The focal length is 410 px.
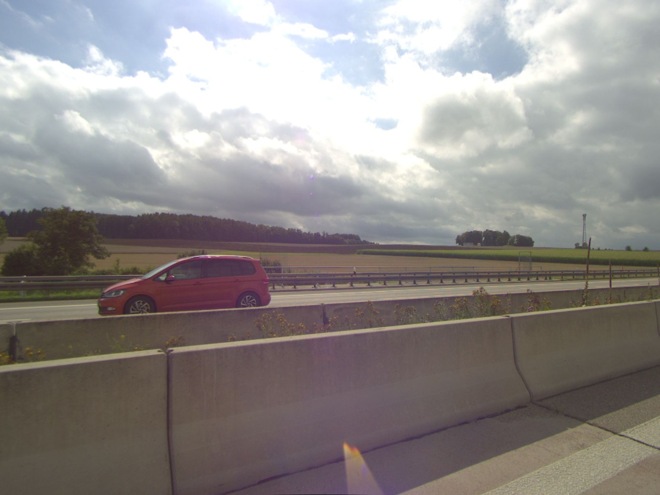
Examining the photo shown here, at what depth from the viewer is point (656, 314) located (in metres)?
6.36

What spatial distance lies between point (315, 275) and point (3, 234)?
3868 cm

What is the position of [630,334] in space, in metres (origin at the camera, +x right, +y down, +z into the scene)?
(4.25, 1.19, 5.82)

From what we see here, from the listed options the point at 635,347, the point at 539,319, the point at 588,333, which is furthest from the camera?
the point at 635,347

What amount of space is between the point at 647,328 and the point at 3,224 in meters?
46.8

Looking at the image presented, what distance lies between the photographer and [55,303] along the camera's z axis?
552 inches

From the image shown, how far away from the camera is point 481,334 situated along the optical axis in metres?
4.15

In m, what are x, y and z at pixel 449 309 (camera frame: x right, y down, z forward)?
(1.91, 0.97, 6.54)

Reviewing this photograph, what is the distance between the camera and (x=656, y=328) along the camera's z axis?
6286 millimetres

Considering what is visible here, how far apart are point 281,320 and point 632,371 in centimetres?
455

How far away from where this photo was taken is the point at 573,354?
490 centimetres

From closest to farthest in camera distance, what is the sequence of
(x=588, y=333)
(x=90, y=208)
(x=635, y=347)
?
(x=588, y=333)
(x=635, y=347)
(x=90, y=208)

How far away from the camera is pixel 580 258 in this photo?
648 centimetres

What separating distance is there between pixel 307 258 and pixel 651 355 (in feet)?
28.2

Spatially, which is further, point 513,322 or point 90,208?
point 90,208

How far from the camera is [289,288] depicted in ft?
39.2

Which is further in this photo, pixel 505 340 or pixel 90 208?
pixel 90 208

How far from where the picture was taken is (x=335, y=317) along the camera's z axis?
5535 mm

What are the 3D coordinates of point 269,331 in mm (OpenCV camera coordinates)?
(-783, 1033, 5208)

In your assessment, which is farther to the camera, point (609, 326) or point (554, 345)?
point (609, 326)

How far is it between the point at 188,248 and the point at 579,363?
47419mm

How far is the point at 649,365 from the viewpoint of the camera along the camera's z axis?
5.54m

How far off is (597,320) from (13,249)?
5688 cm
